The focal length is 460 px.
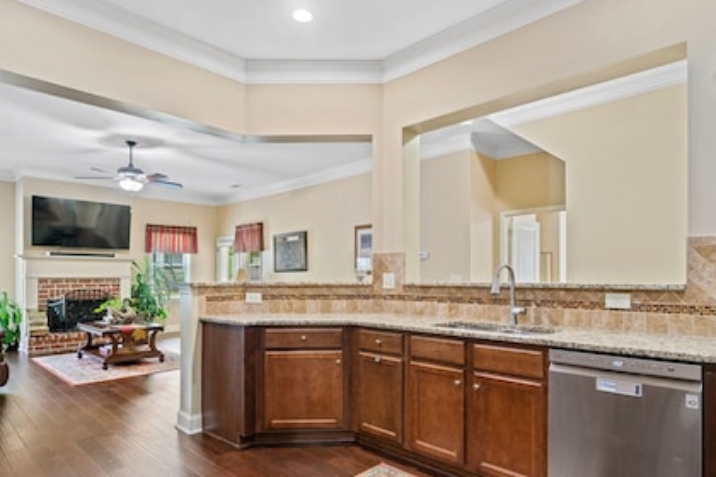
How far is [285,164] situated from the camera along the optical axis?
22.7 ft

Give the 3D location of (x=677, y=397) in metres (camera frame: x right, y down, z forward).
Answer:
(1.31, 0.65, 1.75)

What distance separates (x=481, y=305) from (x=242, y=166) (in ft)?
16.5

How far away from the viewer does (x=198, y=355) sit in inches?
139

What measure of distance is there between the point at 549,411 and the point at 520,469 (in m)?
0.37

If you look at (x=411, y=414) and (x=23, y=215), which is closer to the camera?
(x=411, y=414)

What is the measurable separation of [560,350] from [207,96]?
124 inches

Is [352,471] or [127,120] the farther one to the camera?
[127,120]

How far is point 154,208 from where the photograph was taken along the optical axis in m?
9.05

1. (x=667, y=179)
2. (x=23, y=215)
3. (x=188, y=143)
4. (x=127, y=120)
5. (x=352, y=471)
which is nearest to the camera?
(x=352, y=471)

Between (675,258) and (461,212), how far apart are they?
7.19ft

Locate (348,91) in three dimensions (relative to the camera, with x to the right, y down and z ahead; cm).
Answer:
(-6, -121, 389)

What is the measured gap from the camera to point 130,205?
8563mm

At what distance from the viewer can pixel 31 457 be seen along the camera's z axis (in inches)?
121

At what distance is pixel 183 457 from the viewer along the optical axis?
3.02 m

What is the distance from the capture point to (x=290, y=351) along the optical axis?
10.3ft

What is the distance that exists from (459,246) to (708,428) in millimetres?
3438

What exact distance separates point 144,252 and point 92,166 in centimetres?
207

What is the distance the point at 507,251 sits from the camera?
17.4 ft

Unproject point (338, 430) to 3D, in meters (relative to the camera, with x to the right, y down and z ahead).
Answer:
(-0.13, 1.34, 3.12)

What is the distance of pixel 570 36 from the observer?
2.77 meters

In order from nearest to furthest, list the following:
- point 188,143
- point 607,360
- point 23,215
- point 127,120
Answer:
point 607,360 < point 127,120 < point 188,143 < point 23,215

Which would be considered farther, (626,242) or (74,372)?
(74,372)
